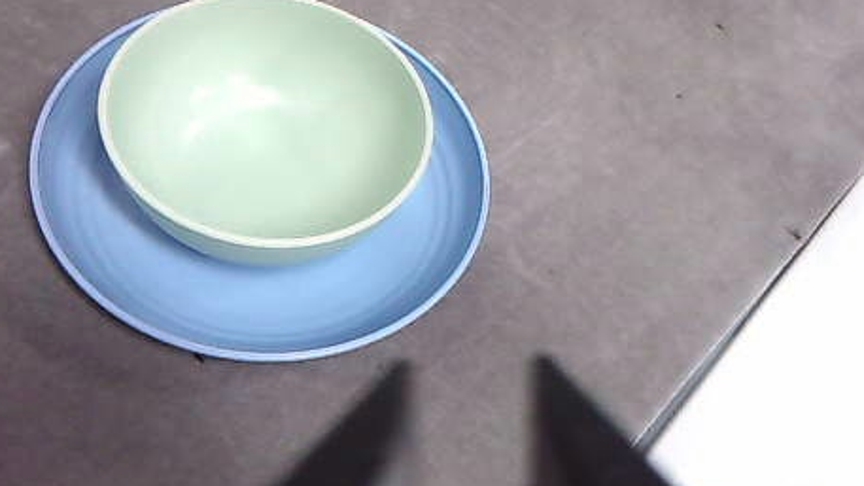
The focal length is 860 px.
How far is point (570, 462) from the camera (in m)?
0.10
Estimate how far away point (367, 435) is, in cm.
9.7
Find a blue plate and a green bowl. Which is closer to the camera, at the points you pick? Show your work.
Blue plate: at (324, 307), depth ≈ 38.2 cm
Green bowl: at (265, 120), depth ≈ 43.0 cm
Compare the depths: 38.2 < 43.0
Closer: blue plate
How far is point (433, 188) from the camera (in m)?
0.43
